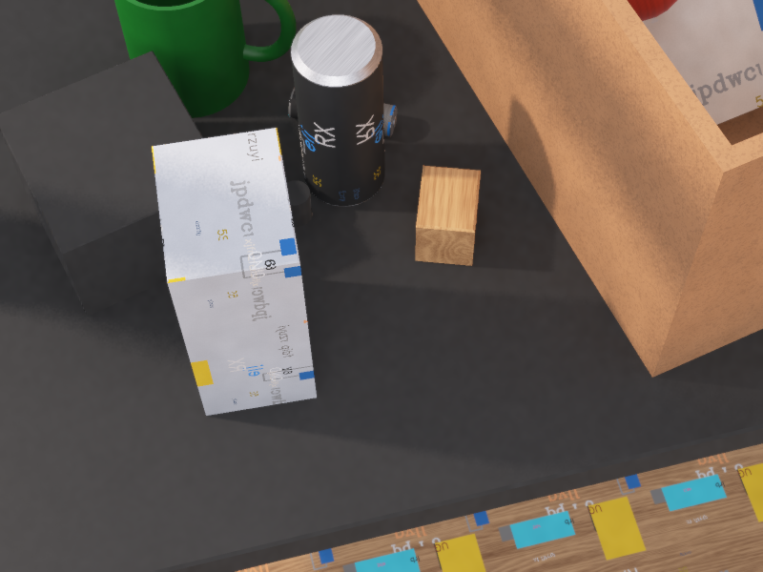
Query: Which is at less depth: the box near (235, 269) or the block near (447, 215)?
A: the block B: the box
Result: B
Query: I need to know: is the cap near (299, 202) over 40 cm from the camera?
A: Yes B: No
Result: A
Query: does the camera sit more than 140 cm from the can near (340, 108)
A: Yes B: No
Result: B
